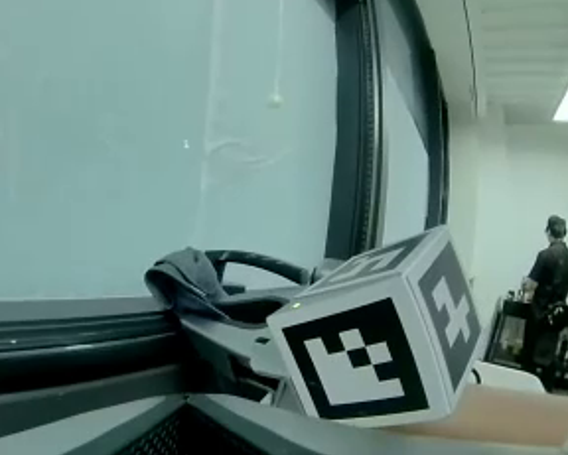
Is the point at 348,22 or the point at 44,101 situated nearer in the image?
the point at 44,101

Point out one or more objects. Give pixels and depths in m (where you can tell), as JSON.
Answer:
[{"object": "cloth", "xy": [186, 280], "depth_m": 0.226}, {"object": "person", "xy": [555, 264]}]

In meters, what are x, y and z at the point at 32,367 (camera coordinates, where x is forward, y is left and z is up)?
(0.131, 0.152, -0.094)

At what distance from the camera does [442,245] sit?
0.138 meters

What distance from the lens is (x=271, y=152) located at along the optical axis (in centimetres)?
47.7

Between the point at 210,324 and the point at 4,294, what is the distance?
7.01 inches

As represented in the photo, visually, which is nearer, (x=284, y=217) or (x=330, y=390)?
(x=330, y=390)

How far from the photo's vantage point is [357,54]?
66.0cm

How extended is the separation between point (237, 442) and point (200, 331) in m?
0.142

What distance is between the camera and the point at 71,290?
22.3 cm

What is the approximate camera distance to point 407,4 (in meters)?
1.662

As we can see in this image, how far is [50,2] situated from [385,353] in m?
0.356

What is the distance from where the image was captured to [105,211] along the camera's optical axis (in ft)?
0.815

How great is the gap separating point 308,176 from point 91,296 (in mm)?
444

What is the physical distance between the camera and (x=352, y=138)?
2.155ft

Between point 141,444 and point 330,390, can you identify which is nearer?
point 141,444

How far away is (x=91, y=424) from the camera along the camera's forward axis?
6.5 centimetres

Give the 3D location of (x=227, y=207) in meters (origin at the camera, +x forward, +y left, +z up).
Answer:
(0.400, 0.074, 0.027)
